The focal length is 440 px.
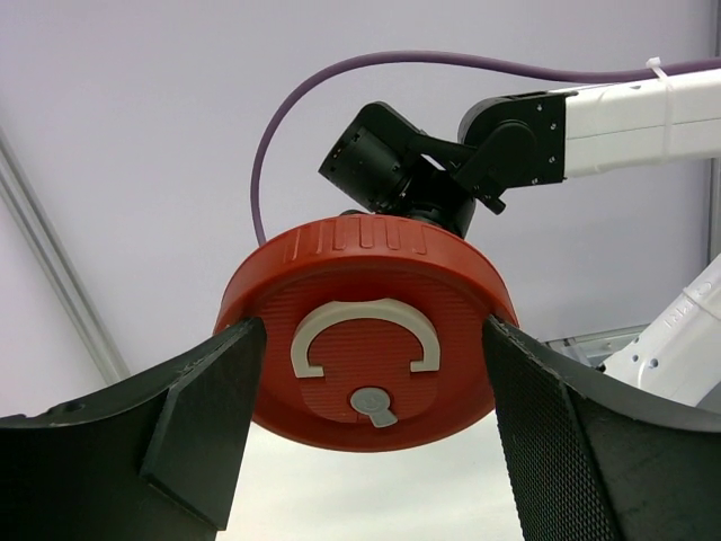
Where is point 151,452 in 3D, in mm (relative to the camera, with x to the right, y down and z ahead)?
(-38, 32, 78)

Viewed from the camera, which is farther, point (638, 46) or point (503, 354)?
point (638, 46)

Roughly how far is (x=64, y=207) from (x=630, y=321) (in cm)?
94.8

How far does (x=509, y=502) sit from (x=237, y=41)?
675 mm

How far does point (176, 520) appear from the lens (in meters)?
0.087

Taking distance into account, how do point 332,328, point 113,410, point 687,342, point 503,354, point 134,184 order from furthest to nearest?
point 134,184, point 687,342, point 332,328, point 503,354, point 113,410

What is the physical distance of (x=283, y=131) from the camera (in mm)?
640

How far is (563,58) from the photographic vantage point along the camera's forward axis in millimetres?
580

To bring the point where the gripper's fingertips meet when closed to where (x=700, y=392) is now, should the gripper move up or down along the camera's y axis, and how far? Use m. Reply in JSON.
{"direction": "down", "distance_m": 0.081}

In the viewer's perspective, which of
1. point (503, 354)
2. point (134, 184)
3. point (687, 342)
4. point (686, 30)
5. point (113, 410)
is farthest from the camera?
point (134, 184)

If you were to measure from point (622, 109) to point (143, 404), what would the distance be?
31.7cm

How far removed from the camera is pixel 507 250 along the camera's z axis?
0.685 meters

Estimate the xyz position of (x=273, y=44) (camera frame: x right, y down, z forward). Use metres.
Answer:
(-0.127, -0.309, 0.597)

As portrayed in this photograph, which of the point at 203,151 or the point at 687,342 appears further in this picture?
the point at 203,151

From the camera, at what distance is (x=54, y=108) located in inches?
25.67

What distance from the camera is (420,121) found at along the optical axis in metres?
0.622

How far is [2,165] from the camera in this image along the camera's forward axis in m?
0.671

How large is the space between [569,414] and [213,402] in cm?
7.9

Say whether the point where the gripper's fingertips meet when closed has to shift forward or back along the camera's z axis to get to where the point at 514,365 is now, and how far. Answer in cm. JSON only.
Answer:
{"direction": "back", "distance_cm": 3.5}

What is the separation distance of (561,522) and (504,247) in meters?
0.629

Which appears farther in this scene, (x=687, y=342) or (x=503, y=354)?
(x=687, y=342)

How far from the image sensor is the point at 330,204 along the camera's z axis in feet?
2.223

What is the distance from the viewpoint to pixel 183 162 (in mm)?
671

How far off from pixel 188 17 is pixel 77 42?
16.9 centimetres

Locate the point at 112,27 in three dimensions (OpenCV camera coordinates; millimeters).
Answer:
(-351, -337, 601)

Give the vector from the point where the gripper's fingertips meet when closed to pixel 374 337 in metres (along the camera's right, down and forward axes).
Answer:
(0.002, 0.004, 0.005)

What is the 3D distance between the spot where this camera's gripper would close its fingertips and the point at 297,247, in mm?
36
